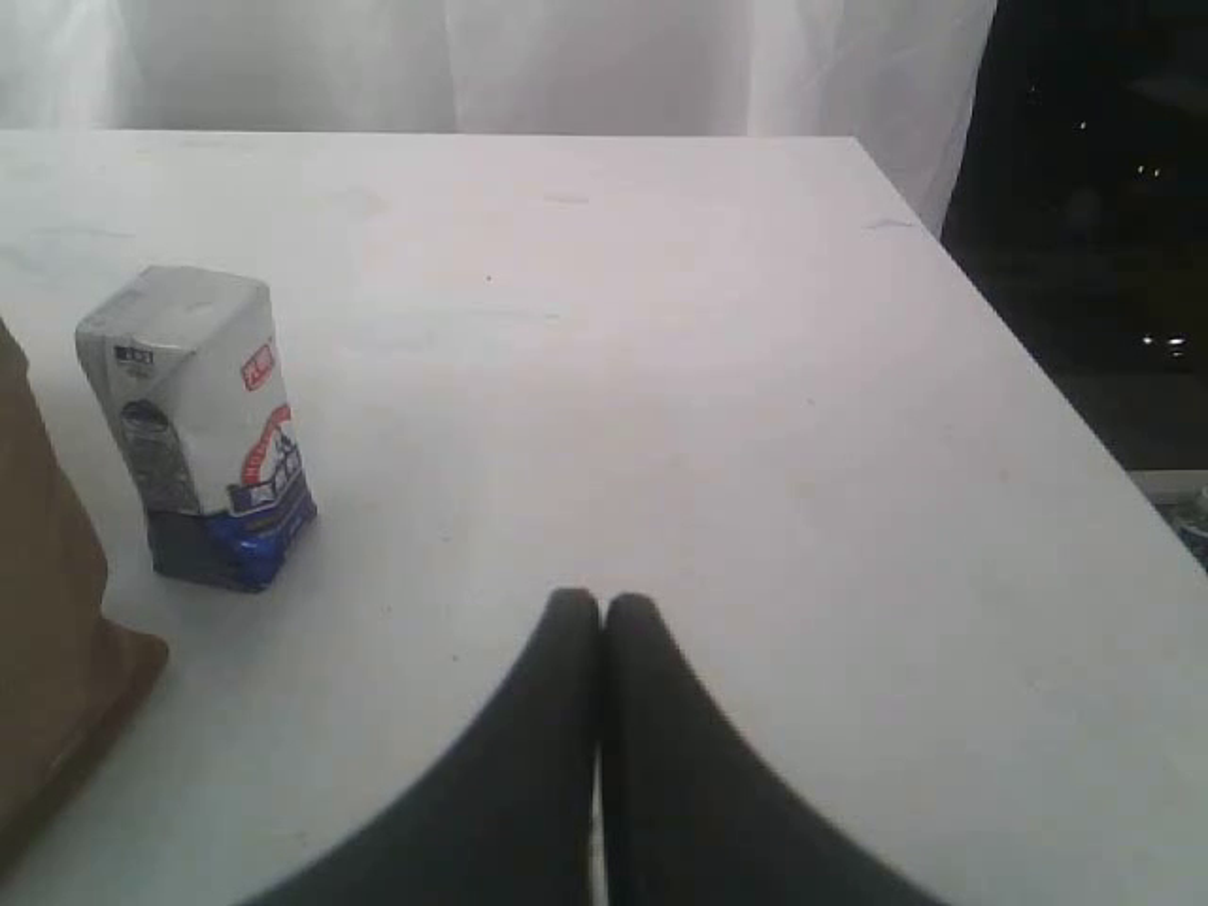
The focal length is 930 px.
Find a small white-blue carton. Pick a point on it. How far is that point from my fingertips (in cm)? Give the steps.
Where the fingertips would meet: pixel (597, 660), depth: about 12.0 cm
Small white-blue carton: pixel (202, 425), depth: about 29.5 cm
Ahead = object depth - fingertip depth = 29.5 - 12.0 = 17.5 cm
Right of the fingertips: about -12.5 cm
Down from the fingertips: about -2.8 cm
Total distance = sqrt(ahead^2 + right^2 + down^2) = sqrt(17.5^2 + (-12.5)^2 + (-2.8)^2) = 21.7 cm
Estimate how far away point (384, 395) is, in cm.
43.9
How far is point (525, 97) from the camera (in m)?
0.786
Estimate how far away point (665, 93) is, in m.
0.800
